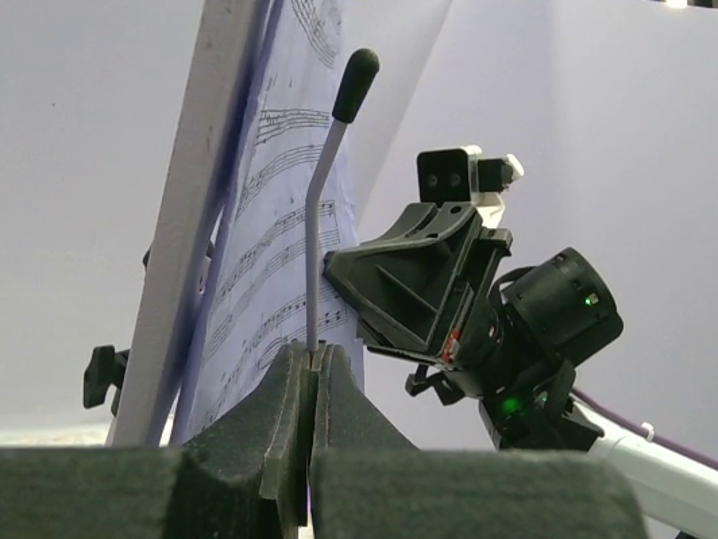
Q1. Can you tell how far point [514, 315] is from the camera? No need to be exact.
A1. 36 cm or so.

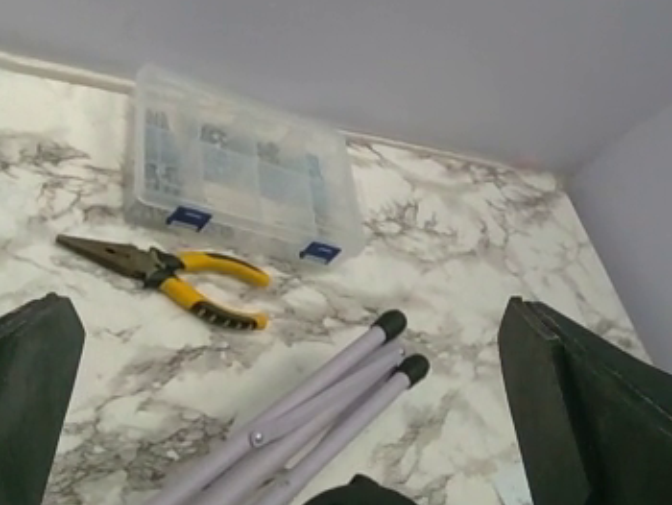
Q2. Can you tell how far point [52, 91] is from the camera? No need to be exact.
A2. 58 cm or so.

